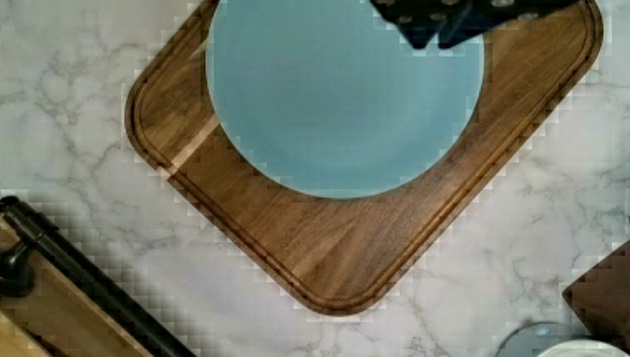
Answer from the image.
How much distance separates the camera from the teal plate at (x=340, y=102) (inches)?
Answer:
Approx. 18.8 in.
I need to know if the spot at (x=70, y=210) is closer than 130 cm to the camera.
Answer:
Yes.
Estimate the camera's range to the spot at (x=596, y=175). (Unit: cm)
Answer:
Approx. 47.1 cm.
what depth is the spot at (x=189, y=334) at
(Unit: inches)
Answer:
Approx. 19.8 in.
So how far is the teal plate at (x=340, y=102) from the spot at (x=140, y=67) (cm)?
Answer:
Approx. 20.6 cm.
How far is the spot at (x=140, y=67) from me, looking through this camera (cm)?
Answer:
Approx. 51.8 cm.
